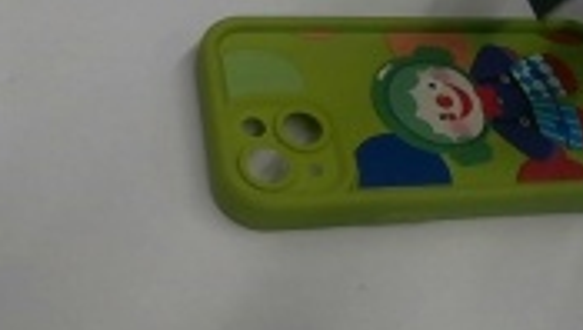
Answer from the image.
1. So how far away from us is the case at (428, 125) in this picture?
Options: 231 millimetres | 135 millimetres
231 millimetres
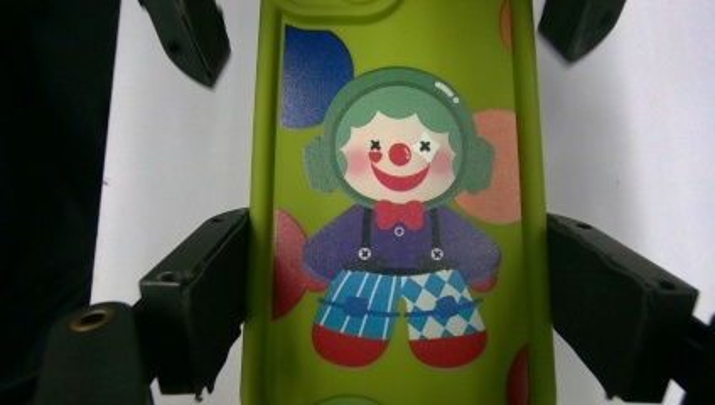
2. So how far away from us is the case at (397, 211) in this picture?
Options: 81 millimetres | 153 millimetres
81 millimetres
